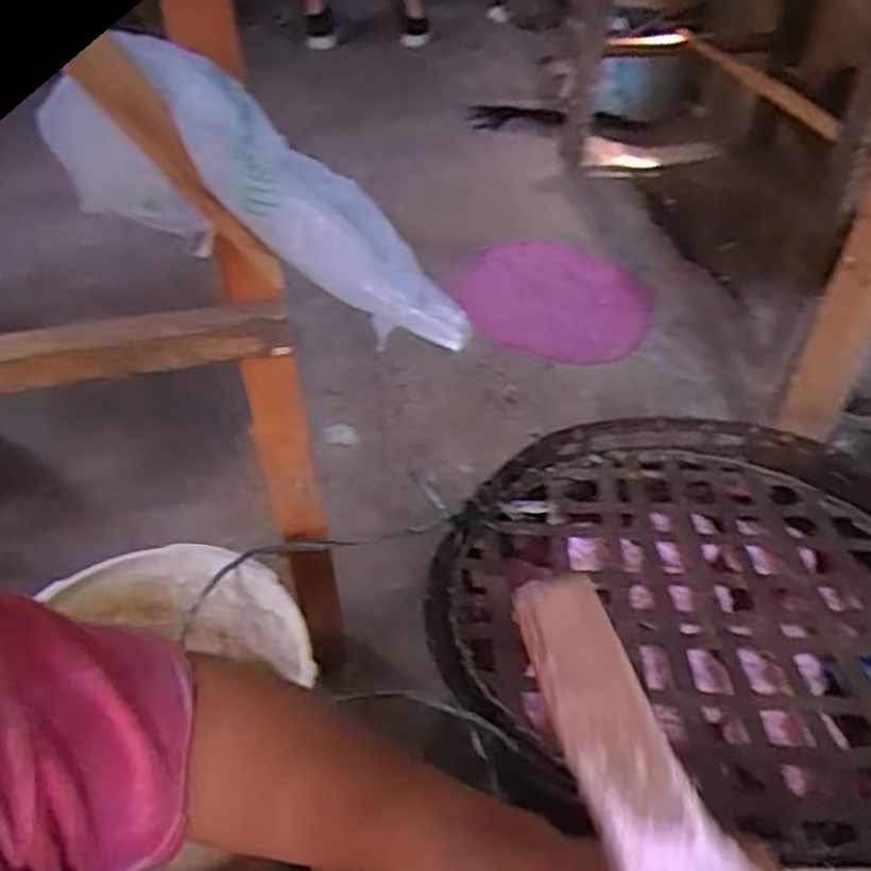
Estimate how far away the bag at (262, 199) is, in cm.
49.6
